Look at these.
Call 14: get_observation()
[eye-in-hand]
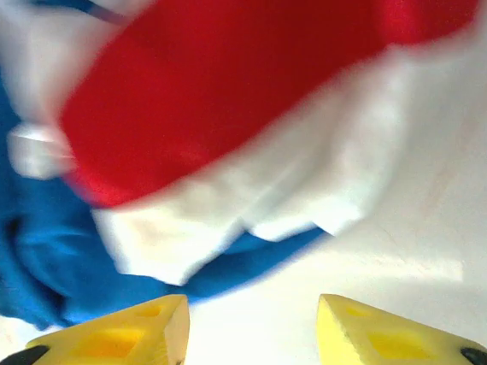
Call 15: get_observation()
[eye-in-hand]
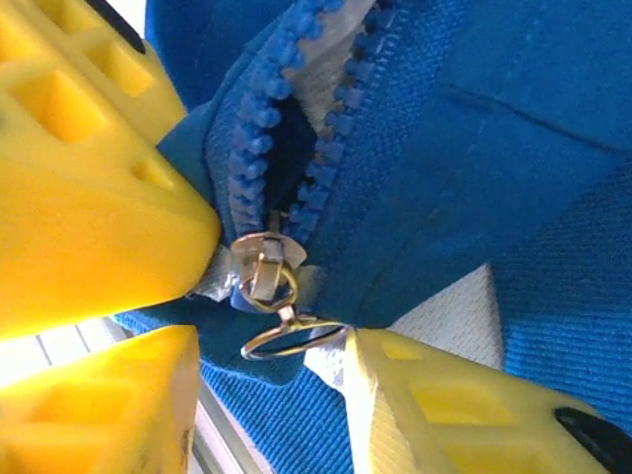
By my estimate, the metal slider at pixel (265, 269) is 3 inches from the camera.
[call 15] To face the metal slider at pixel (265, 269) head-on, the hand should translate 0 inches left and 1 inch up.
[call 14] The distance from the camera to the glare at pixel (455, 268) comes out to 5 inches.
